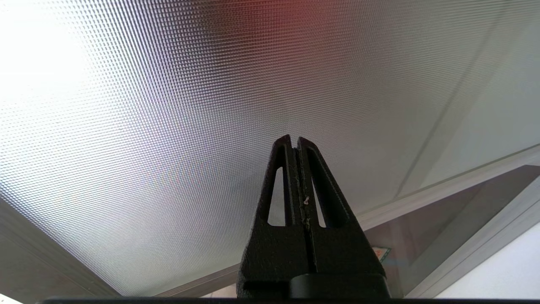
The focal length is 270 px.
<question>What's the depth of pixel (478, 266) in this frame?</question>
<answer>It's about 653 mm away.</answer>
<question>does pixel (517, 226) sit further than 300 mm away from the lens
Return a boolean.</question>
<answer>True</answer>
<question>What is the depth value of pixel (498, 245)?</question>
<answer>Depth: 577 mm.</answer>
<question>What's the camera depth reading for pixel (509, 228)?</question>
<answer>524 mm, roughly.</answer>
